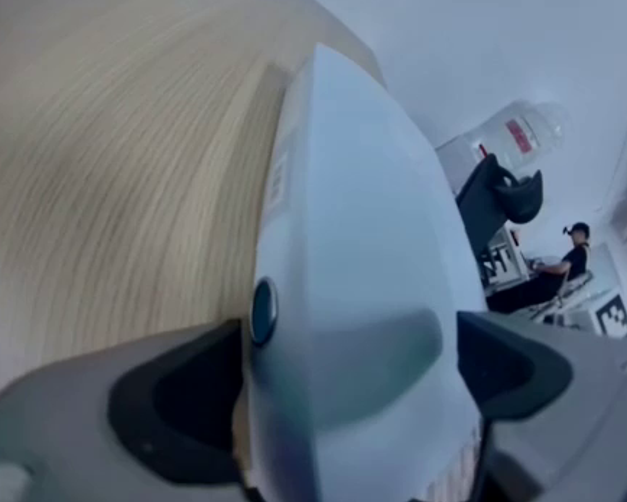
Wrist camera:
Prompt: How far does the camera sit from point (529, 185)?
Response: Relative to the camera, point (529, 185) sits at a depth of 0.525 m.

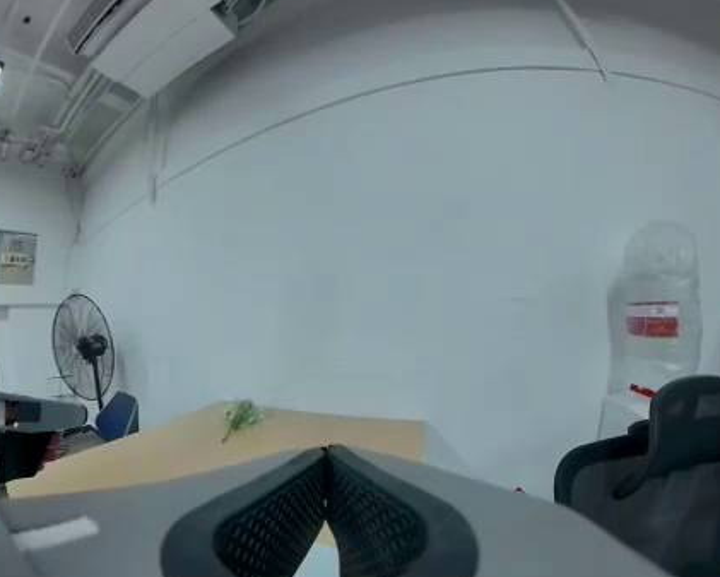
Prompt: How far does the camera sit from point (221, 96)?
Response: Relative to the camera, point (221, 96) sits at a depth of 1.060 m.

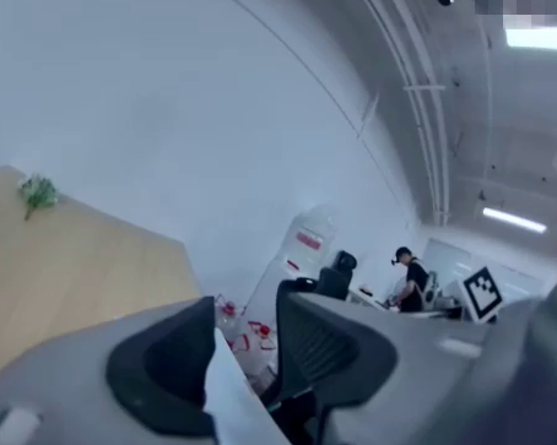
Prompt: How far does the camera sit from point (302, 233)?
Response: Relative to the camera, point (302, 233) sits at a depth of 1.155 m.

